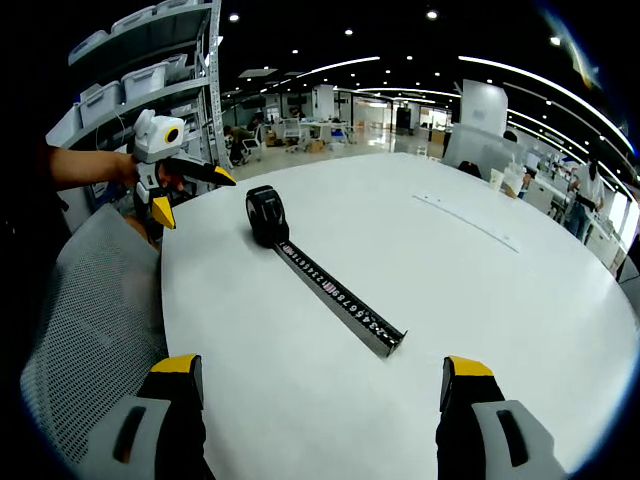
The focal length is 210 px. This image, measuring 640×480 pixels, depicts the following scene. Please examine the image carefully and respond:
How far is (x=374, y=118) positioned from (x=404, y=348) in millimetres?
6153

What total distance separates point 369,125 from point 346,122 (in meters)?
0.828

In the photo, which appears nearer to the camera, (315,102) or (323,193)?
(323,193)

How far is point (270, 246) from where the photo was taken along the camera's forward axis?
0.327 m

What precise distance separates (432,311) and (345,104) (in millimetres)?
6155

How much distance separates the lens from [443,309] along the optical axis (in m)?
0.221

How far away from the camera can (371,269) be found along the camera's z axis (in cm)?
28.1

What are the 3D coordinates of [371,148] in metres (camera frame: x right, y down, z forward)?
(1.072, -2.304, 4.129)

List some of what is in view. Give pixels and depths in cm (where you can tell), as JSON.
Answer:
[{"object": "blade", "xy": [341, 295], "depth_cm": 23.6}, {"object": "grey mesh chair", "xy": [91, 299]}]

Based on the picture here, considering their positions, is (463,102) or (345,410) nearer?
(345,410)

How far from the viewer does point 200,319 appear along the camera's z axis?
217 millimetres

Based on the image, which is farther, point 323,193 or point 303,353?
point 323,193

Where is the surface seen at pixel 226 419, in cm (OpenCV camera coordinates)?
(-8.4, 14.5, 12.9)

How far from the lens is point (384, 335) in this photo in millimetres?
188

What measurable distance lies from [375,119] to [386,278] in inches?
238.46

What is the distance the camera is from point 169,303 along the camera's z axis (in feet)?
0.767

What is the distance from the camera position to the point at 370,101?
182.86 inches

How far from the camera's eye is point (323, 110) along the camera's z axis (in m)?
4.799
